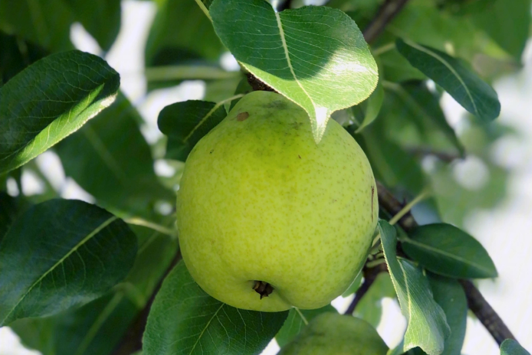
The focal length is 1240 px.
- Before the grasp: does the green pear near (275, 208) fit within a 10 centimeters grip aperture?
[A] Yes
[B] No
- [A] Yes
- Let me know the depth of the green leaf near (299, 53).
[A] 38.7 centimeters
[B] 70.9 centimeters
- [A] 38.7 centimeters
- In this picture, how far from the camera is the green pear near (275, 208)?
[A] 40.7 centimeters
[B] 10.1 centimeters
[C] 81.7 centimeters
[D] 20.3 centimeters
- [A] 40.7 centimeters
- If I drew a straight line from the green pear near (275, 208) to the green leaf near (299, 53), how long would it be?
[A] 5.3 centimeters
[B] 1.8 centimeters
[C] 3.1 centimeters
- [A] 5.3 centimeters
